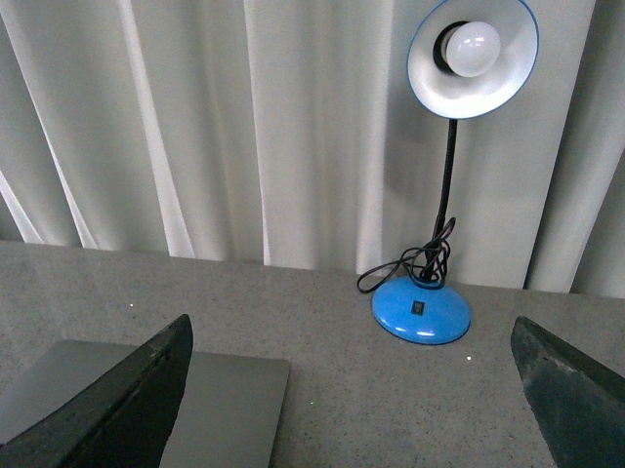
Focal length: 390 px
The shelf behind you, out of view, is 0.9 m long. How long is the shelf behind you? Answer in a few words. 0.9 m
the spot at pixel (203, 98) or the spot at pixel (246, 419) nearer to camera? spot at pixel (246, 419)
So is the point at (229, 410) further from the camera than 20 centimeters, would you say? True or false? true
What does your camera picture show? It shows a desk lamp and a flat grey rectangular object on a grey surface in front of pale curtains, with two dark gripper fingers at the edges.
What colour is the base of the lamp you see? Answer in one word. Blue
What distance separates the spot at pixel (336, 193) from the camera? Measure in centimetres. 63.1
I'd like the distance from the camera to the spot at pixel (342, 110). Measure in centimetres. 55.7
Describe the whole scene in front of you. A desk lamp with a round blue base, a black stem and a shade turned to show its white inside and bulb stands on a grey surface, with its black cable bundled around the stem. A flat, dark grey rectangular object lies at the lower left, and pale curtains hang behind. Two dark gripper fingers reach in from the lower left and lower right.
